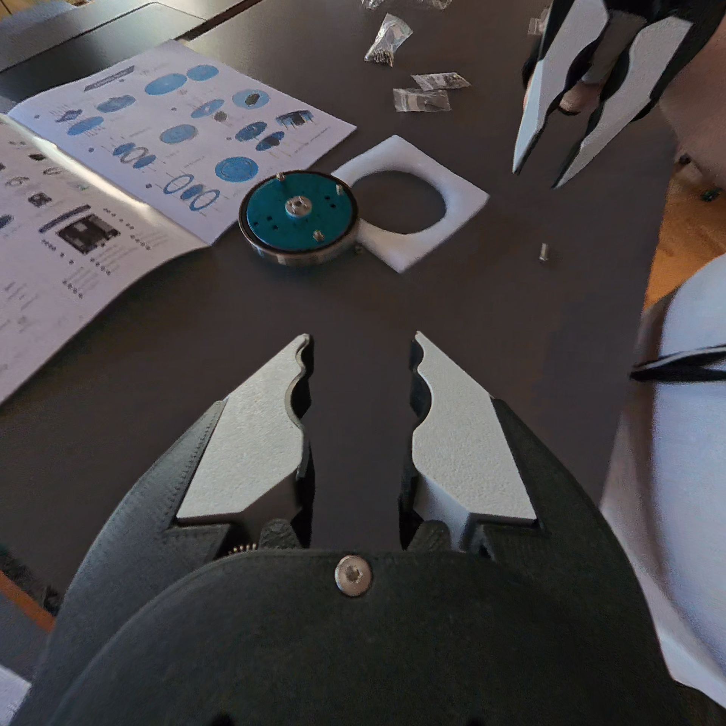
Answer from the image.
What's the camera depth reading for the desk at (353, 298)?
Somewhere near 238mm.
What's the camera depth reading for the open booklet at (129, 157)?
Somewhere near 288mm.
What's the camera depth reading for the point at (3, 421)?
Somewhere near 188mm.
